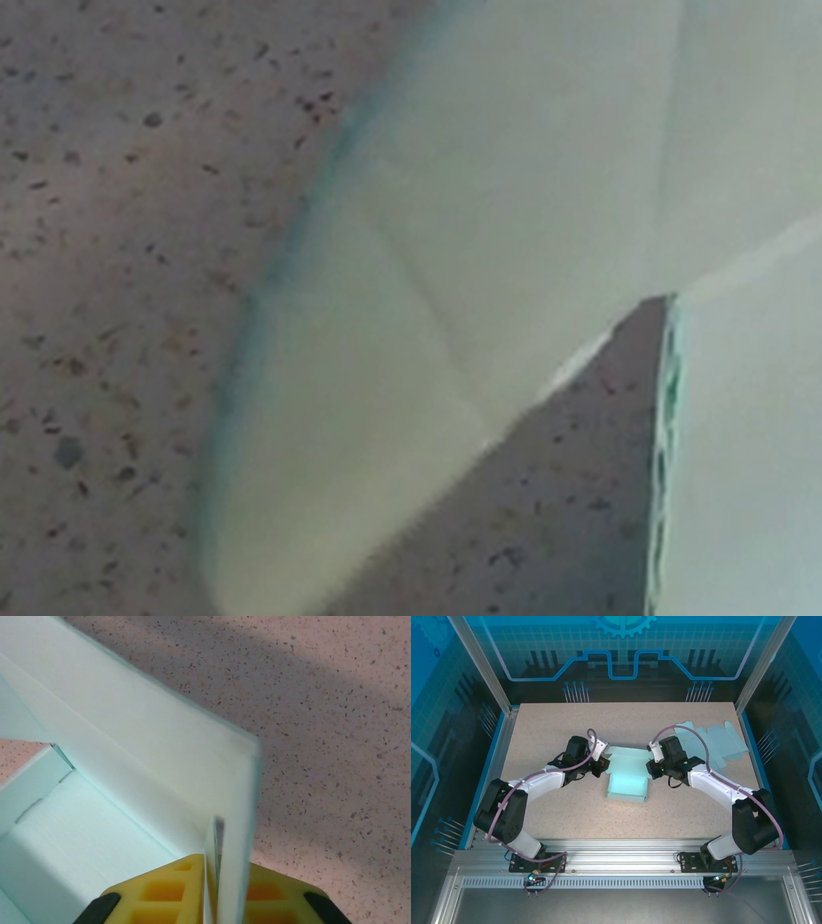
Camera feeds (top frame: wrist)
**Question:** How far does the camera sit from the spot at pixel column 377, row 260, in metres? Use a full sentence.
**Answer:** The spot at pixel column 377, row 260 sits 0.064 m from the camera.

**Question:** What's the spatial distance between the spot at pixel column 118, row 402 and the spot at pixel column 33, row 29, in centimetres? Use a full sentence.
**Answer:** The distance separating the spot at pixel column 118, row 402 and the spot at pixel column 33, row 29 is roughly 7.6 cm.

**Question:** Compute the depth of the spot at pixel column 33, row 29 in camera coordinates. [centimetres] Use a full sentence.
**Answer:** The z-distance from the camera to the spot at pixel column 33, row 29 is 24.2 cm.

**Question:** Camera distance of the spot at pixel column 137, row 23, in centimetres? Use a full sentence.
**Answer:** Relative to the camera, the spot at pixel column 137, row 23 sits at a depth of 24.4 cm.

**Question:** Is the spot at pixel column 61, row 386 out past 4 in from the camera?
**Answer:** Yes

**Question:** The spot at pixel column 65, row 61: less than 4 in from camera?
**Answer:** No

